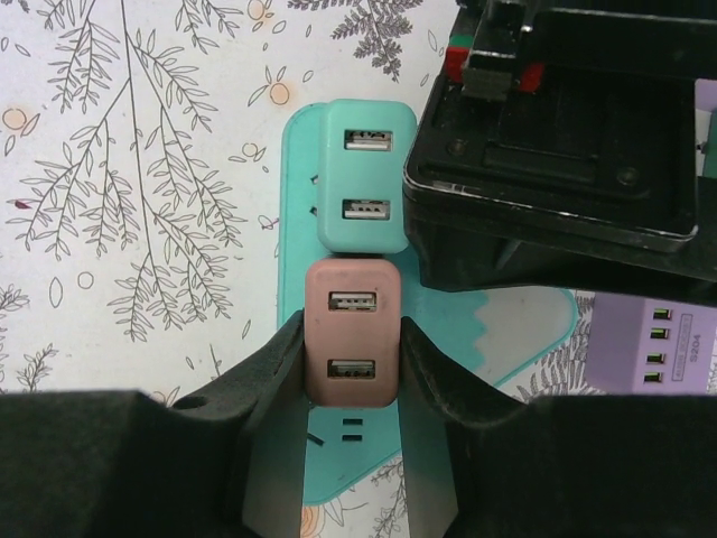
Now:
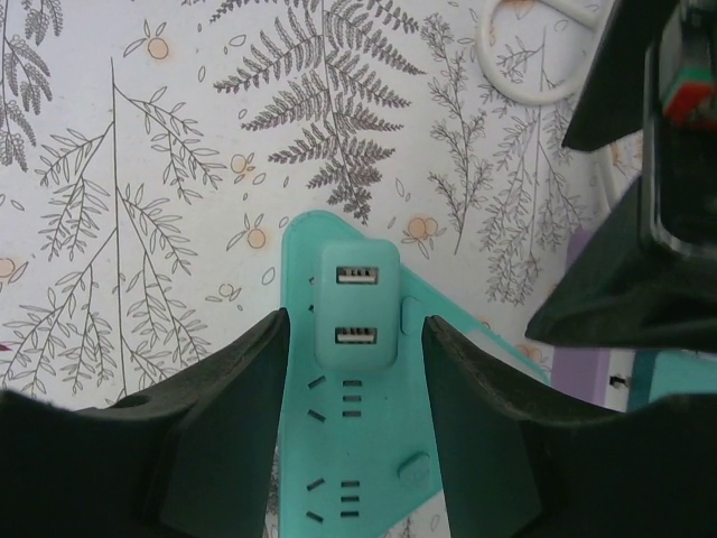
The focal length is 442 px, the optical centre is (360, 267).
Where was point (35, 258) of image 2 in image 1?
[46, 109]
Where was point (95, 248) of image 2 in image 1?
[109, 100]
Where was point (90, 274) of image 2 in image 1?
[105, 128]
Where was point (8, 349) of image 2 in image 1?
[27, 207]
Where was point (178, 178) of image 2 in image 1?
[192, 24]
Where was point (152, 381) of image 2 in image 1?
[178, 246]
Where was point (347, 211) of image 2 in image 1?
[376, 65]
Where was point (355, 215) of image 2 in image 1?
[385, 71]
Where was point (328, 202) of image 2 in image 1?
[355, 55]
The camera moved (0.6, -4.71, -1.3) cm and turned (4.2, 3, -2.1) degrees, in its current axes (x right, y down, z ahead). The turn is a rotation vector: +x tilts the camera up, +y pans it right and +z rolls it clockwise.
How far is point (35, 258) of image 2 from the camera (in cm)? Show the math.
Same point in image 1: (46, 109)
Lens distortion: small
With the camera's turn undone = (46, 109) rotated by (-4.2, -3, 2.1) degrees = (24, 127)
Shift in y = 127 - 258 = -131 px
Pixels from centre = 127 - 267 = -140 px
Depth = (focal length * move down - pixels from centre * move ahead) / shift = (442 * (-4.71) - (-140) * (-1.3)) / (-131) = (-2081.82 - 182) / (-131) = -2263.82 / (-131) = 17.3 cm
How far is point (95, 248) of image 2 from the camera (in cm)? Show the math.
Same point in image 1: (109, 100)
Lens distortion: small
With the camera's turn undone = (109, 100) rotated by (-4.2, -3, 2.1) degrees = (90, 122)
Shift in y = 122 - 248 = -126 px
Pixels from centre = 122 - 267 = -145 px
Depth = (focal length * move down - pixels from centre * move ahead) / shift = (442 * (-4.71) - (-145) * (-1.3)) / (-126) = (-2081.82 - 188.5) / (-126) = -2270.32 / (-126) = 18.0 cm
